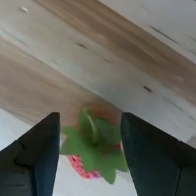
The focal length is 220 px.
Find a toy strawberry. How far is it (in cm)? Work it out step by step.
Position in the image: (89, 148)
Endpoints: (84, 170), (109, 122)
Size in the image = sqrt((109 - 84)**2 + (170 - 122)**2) = 54 px
True size ~ 3.1 cm
Distance = focal length * true size / size in the image = 220 * 3.1 / 54 = 12.6 cm
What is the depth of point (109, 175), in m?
0.12
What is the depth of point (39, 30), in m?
0.12
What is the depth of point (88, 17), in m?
0.11
